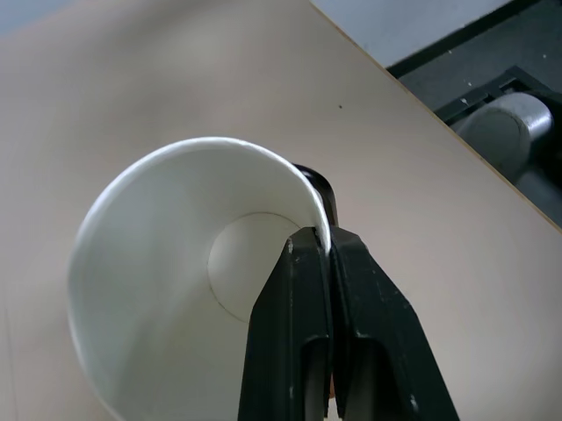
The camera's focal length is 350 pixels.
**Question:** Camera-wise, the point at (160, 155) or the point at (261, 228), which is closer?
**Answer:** The point at (160, 155), it seems.

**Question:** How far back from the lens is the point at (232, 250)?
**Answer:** 14.6 cm, roughly.

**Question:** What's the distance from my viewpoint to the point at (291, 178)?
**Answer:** It's about 8.7 cm away.

